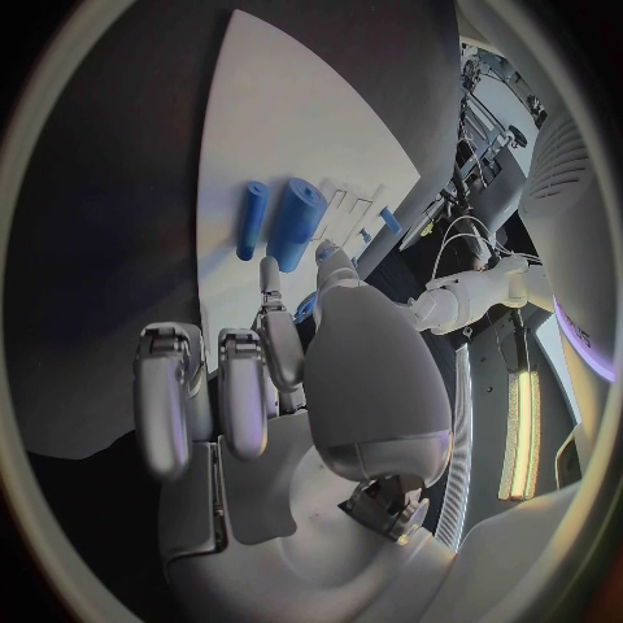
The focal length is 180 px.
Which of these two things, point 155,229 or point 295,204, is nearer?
point 155,229

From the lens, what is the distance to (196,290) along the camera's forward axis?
0.138 meters

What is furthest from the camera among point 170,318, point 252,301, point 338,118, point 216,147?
point 252,301

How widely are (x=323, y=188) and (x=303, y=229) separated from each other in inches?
2.07

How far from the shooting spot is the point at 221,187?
86mm

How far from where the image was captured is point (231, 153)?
75mm

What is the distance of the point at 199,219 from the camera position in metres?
0.091

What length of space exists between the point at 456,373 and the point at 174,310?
367.4 centimetres

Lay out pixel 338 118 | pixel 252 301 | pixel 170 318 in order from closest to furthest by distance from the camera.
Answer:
pixel 338 118 → pixel 170 318 → pixel 252 301

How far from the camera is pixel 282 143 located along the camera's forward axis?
0.089 metres

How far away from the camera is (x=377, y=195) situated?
219 mm

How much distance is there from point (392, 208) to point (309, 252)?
0.212 m

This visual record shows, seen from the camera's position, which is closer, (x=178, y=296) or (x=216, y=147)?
(x=216, y=147)

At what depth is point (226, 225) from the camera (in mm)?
110

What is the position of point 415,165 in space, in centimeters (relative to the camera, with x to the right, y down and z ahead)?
(18.8, -20.2, 22.8)

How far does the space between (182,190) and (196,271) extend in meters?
0.061

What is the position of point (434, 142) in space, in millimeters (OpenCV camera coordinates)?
(220, -236, 201)

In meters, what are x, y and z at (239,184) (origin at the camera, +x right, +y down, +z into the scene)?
(-0.042, -0.063, 0.094)

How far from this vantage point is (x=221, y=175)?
8.1 centimetres

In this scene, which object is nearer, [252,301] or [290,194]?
[290,194]

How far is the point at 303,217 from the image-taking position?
11.5 cm

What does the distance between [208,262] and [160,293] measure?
4.5 cm

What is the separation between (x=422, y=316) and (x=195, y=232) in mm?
407
